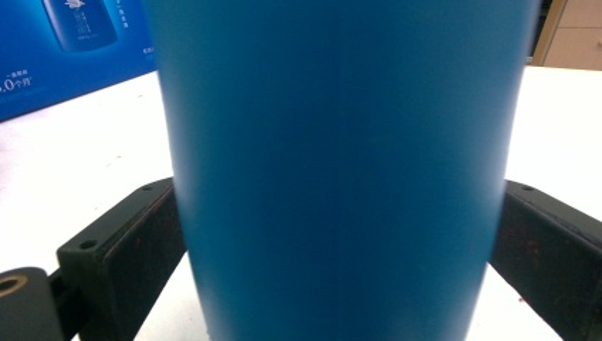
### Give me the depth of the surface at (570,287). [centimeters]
Looks like 6.5 centimeters.

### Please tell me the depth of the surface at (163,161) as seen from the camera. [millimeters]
Roughly 272 millimeters.

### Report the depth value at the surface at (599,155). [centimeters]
About 23.5 centimeters from the camera.

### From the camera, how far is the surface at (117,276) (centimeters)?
Looks like 6.1 centimeters.

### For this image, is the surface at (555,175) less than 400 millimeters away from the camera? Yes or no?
yes

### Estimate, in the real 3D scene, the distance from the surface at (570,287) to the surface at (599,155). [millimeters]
Straight line: 244 millimeters.

